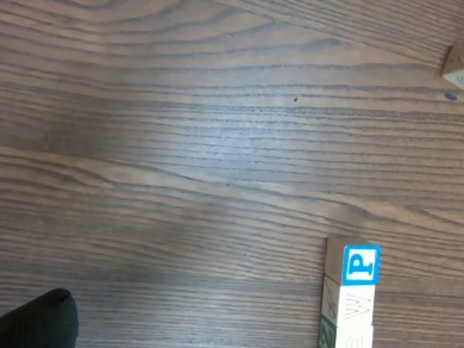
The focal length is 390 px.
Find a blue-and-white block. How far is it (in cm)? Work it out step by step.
Location: (351, 262)
Edge pixels: (325, 259), (378, 263)
Size in pixels = sqrt((378 - 325)^2 + (263 - 259)^2) = 53 px
Real size ≈ 4.0 cm
Depth = focal length * real size / size in pixels = 390 * 4.0 / 53 = 29.4 cm
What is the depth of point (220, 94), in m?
0.276
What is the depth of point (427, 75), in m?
0.325
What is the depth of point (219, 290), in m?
0.283
